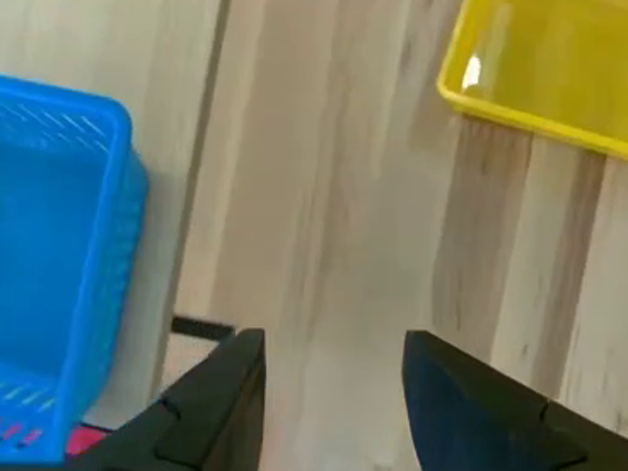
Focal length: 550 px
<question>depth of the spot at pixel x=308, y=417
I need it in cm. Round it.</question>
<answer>35cm</answer>
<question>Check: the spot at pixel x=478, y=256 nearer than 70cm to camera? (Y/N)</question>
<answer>Y</answer>
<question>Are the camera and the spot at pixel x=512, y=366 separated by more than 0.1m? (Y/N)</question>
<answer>Y</answer>
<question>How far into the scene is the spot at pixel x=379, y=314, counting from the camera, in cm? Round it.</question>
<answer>35cm</answer>
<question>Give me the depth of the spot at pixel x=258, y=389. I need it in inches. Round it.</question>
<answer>4in</answer>
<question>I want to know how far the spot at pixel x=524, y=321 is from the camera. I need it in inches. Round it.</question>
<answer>13in</answer>
